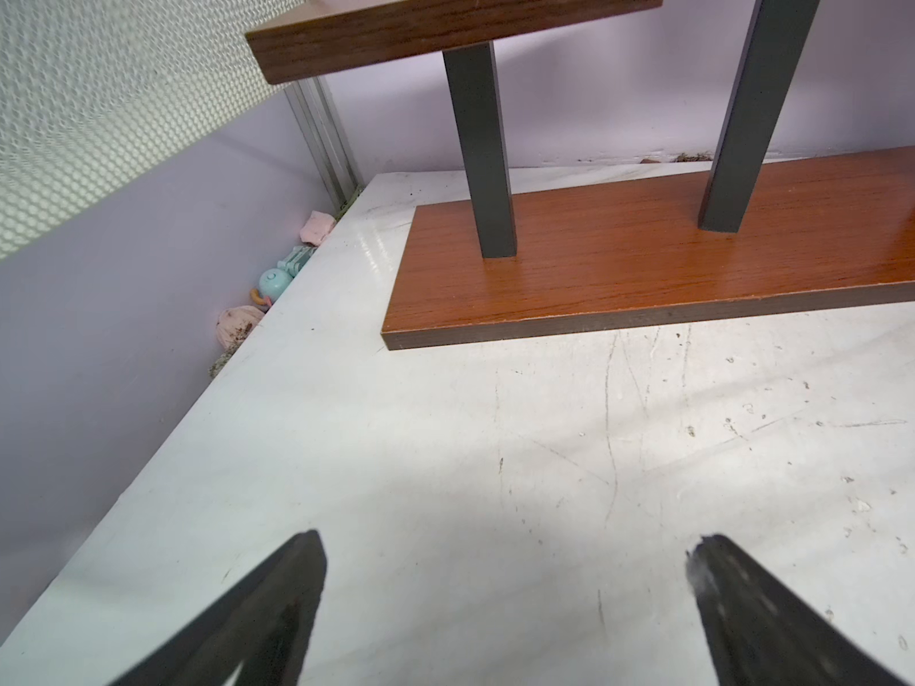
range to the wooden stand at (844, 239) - 252 mm.
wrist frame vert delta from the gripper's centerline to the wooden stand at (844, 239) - 29 mm up.
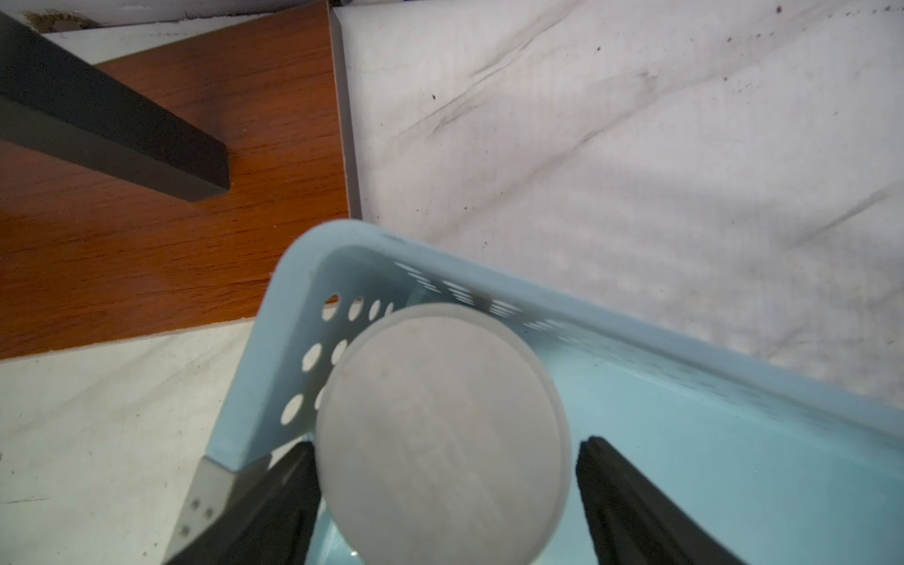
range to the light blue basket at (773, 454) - 134 mm.
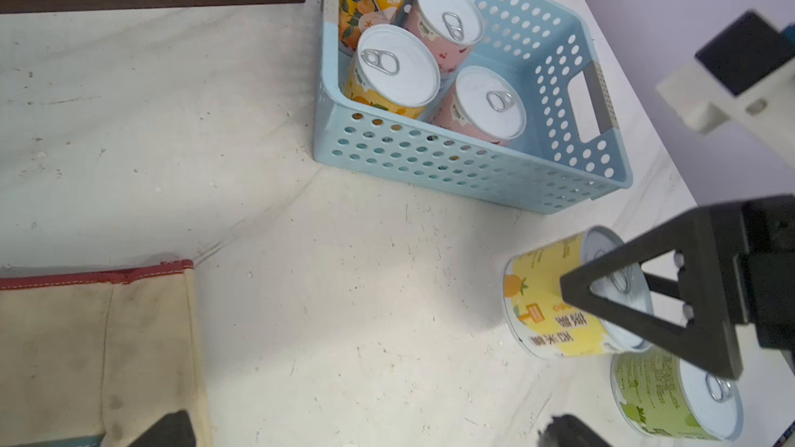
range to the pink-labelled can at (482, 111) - 321 mm.
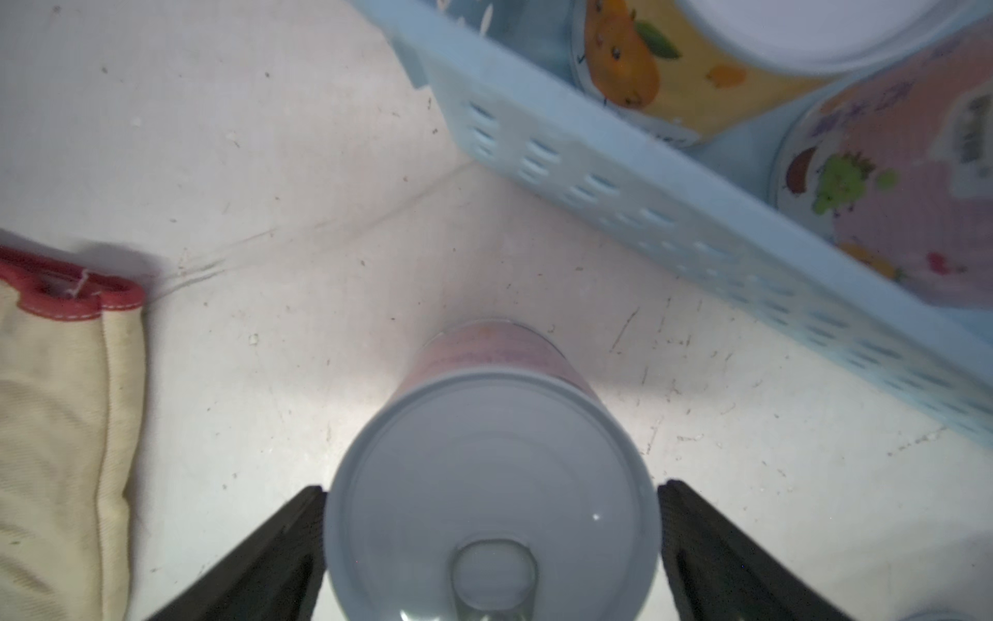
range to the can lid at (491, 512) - 79 mm.
